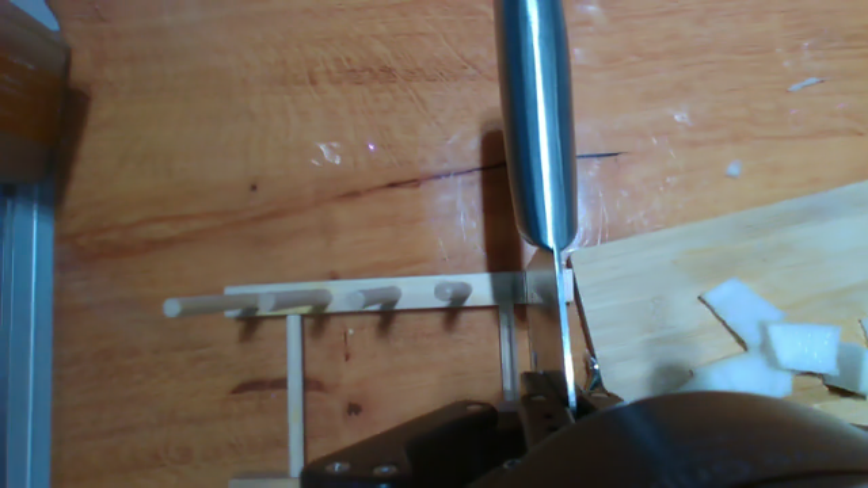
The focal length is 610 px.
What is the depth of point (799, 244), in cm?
34.2
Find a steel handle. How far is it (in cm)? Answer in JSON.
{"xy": [537, 122], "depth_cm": 17.8}
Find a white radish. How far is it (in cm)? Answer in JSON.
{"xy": [776, 346], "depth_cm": 32.4}
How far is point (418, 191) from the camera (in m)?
0.39
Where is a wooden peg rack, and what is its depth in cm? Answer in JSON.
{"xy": [365, 294], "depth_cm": 36.7}
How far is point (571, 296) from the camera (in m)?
0.36
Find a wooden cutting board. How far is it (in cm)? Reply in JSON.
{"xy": [678, 271], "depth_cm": 34.9}
